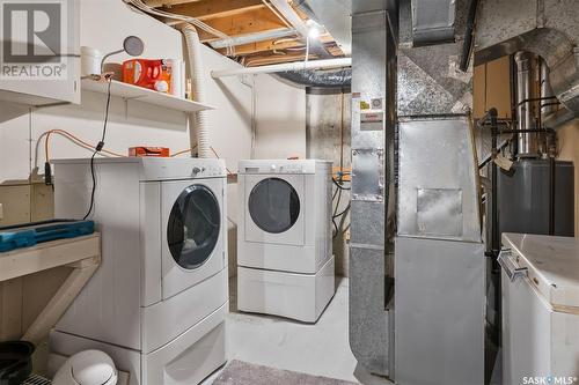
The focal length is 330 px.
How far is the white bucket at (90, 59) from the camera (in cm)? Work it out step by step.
Edges: (89, 46), (89, 76)
Real span ≈ 17.4 cm
Span in the image = 76 - 46 = 30 px
Distance from the camera = focal length × real span / span in the image = 330 × 17.4 / 30 = 191.4 cm
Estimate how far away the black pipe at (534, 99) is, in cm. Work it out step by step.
Edges: (515, 103), (557, 100)
Real span ≈ 29.9 cm
Span in the image = √((557 - 515)² + (103 - 100)²) = 42 px
Distance from the camera = focal length × real span / span in the image = 330 × 29.9 / 42 = 234.9 cm
